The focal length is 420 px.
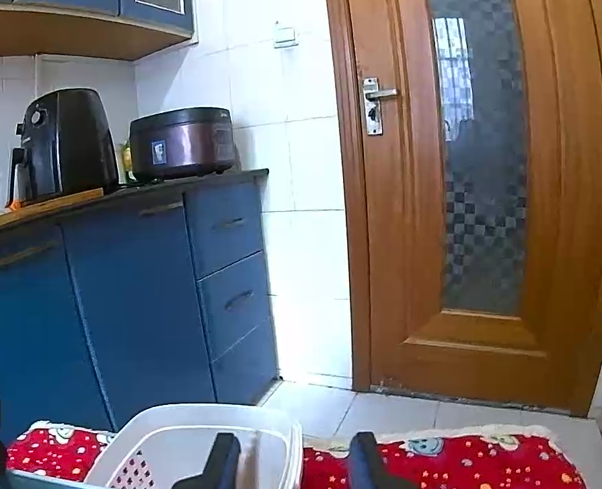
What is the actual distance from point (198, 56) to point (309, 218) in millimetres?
718

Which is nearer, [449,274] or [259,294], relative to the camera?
[449,274]

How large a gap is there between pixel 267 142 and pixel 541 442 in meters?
1.208

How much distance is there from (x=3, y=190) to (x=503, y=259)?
1464mm

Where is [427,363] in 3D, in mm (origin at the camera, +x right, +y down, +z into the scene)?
(421, 379, 1276)

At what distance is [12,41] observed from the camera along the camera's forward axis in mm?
858

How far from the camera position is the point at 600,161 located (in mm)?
942

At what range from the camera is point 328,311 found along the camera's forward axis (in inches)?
54.75

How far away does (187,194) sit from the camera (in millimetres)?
1016

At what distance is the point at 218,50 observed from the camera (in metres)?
1.322

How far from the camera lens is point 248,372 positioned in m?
1.299

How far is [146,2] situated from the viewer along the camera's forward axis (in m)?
1.092

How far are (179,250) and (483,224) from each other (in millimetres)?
846

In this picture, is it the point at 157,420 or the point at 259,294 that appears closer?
the point at 157,420

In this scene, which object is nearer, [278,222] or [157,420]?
[157,420]

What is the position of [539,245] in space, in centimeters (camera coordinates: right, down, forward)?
(69.4, -3.2, 107.0)

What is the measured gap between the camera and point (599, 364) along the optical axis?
103.0cm

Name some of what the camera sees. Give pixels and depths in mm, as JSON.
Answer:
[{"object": "door", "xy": [480, 142], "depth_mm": 1090}]
